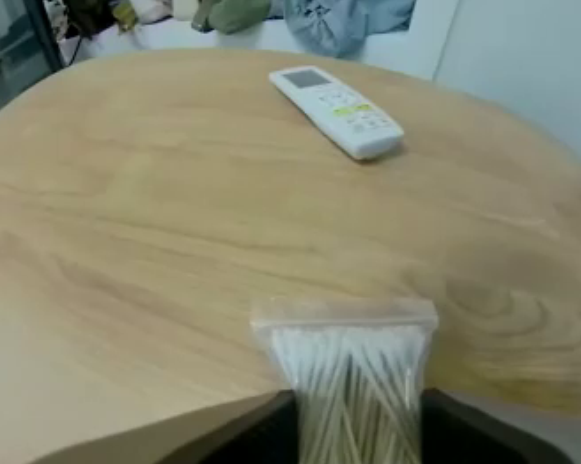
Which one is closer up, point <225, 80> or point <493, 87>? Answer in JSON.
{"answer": "point <225, 80>"}
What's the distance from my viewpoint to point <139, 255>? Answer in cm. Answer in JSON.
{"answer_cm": 16.1}
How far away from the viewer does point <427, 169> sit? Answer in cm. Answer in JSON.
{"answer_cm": 18.9}
